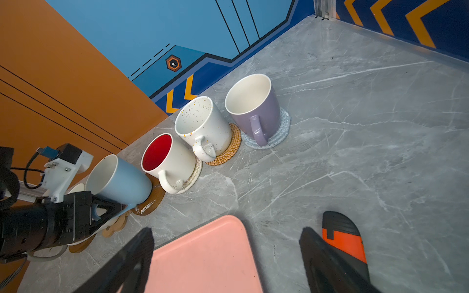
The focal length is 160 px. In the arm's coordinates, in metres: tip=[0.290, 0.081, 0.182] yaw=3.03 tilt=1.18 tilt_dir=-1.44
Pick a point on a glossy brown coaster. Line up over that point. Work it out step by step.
Glossy brown coaster: at (153, 201)
Where the gripper would land: (291, 256)
Error right in the image ~ -0.283 m
Error up in the image ~ 0.109 m
Image right, in the arm's axes = (cos(yaw), sin(yaw)) = (cos(3.03), sin(3.03)) = (-0.994, 0.111)
Image up, in the arm's axes = (-sin(yaw), cos(yaw)) = (-0.111, -0.994)
Move = error right * image right + error up * image up = -0.283 * (-0.994, 0.111) + 0.109 * (-0.111, -0.994) = (0.269, -0.140) m
Target = tip + move = (0.290, 0.081) + (0.269, -0.140) = (0.559, -0.059) m
Distance to move = sqrt(0.269**2 + (-0.140)**2) = 0.303 m
Lined up already (within 0.02 m)? 0.303 >= 0.02, so no
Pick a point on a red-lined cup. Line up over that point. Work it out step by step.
Red-lined cup: at (167, 162)
Where the gripper would land: (291, 256)
Error right in the image ~ -0.179 m
Error up in the image ~ 0.142 m
Image right, in the arm's axes = (cos(yaw), sin(yaw)) = (cos(3.03), sin(3.03)) = (-0.994, 0.111)
Image up, in the arm's axes = (-sin(yaw), cos(yaw)) = (-0.111, -0.994)
Move = error right * image right + error up * image up = -0.179 * (-0.994, 0.111) + 0.142 * (-0.111, -0.994) = (0.162, -0.161) m
Target = tip + move = (0.290, 0.081) + (0.162, -0.161) = (0.452, -0.080) m
Distance to move = sqrt(0.162**2 + (-0.161)**2) = 0.228 m
Lined up already (within 0.02 m)? 0.228 >= 0.02, so no
